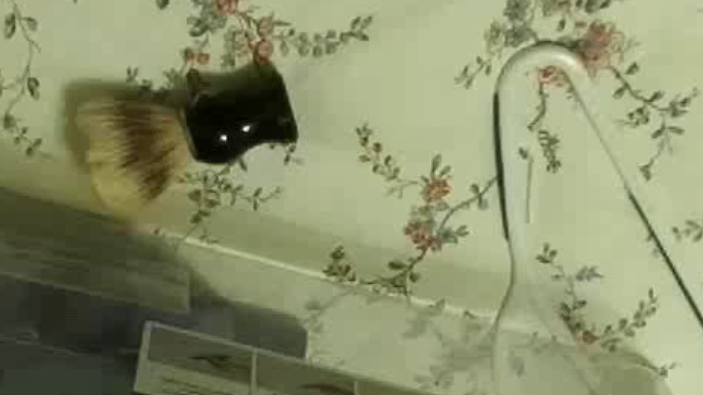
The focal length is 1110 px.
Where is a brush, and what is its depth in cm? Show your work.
Position in the image: (152, 137)
Edges: (87, 164), (292, 113)
Apparent size = √((292 - 87)² + (164 - 113)²) = 211 px
Actual size ≈ 10.1 cm
Distance = focal length · actual size / apparent size = 1110 · 10.1 / 211 = 53.1 cm
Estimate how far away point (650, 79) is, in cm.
55.1
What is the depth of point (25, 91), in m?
0.551
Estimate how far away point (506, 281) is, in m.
0.620
